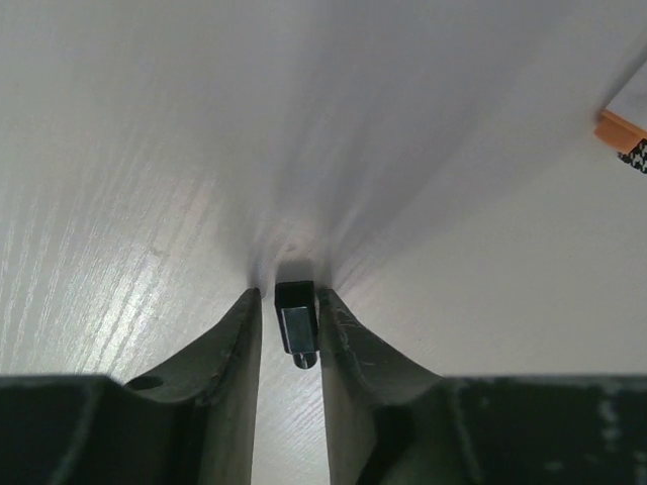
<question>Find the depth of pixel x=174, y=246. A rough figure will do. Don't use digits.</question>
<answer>thirteen centimetres</answer>
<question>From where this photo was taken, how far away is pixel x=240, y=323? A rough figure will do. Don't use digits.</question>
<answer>eleven centimetres</answer>
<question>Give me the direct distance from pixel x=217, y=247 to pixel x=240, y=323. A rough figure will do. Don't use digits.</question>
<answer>four centimetres</answer>
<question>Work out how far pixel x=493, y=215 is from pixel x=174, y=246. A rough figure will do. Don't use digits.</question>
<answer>ten centimetres</answer>
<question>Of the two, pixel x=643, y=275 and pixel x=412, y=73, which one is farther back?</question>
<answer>pixel x=643, y=275</answer>
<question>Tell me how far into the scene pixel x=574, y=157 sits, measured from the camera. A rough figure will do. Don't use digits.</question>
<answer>twelve centimetres</answer>
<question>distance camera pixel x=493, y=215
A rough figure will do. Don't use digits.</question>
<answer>thirteen centimetres</answer>
